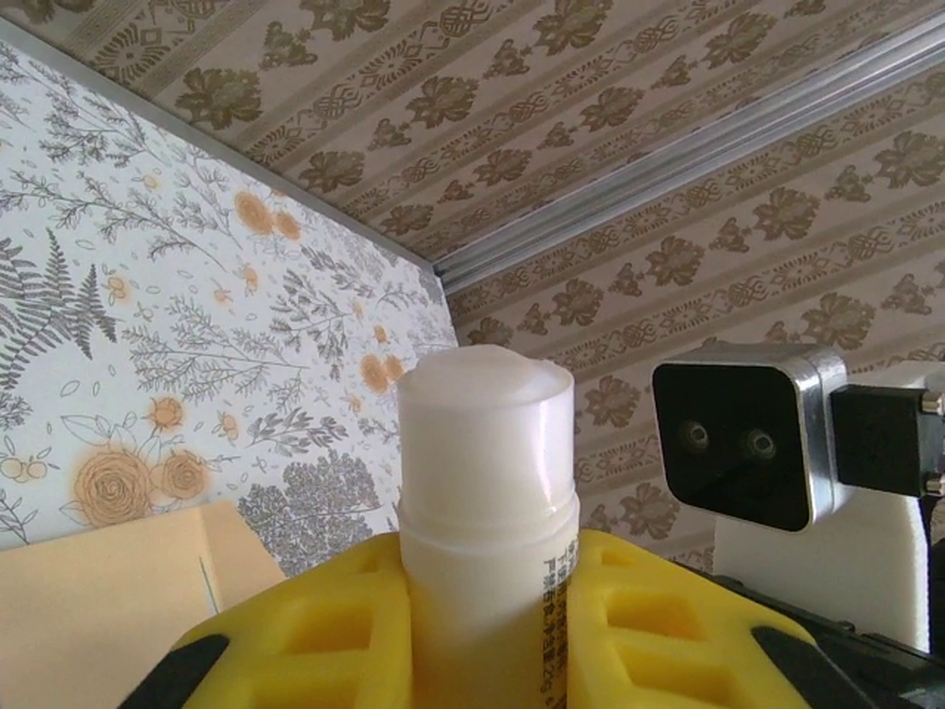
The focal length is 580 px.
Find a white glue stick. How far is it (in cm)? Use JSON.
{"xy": [488, 412], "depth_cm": 6.5}
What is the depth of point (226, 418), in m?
0.382
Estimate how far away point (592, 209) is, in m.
0.773
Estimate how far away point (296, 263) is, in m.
0.516
